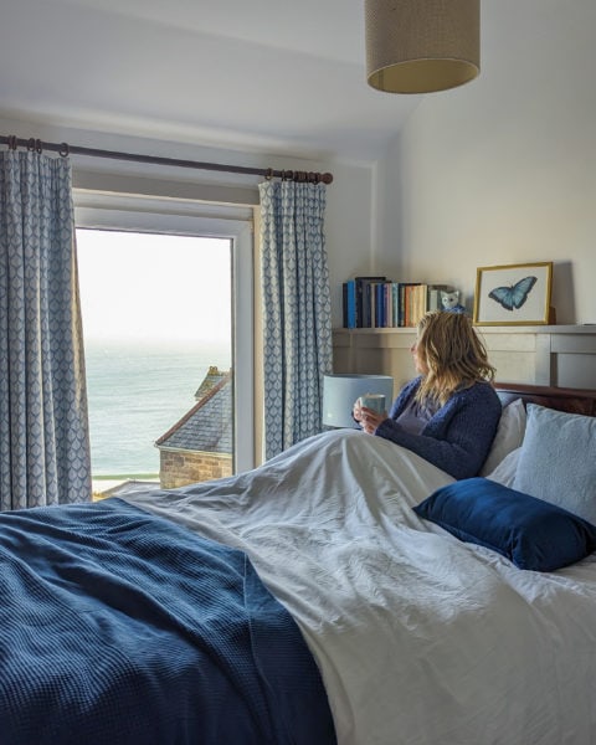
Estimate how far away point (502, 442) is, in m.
2.719
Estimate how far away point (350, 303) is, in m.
4.305
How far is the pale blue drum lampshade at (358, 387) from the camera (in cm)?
368.2
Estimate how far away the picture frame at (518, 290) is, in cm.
340.4
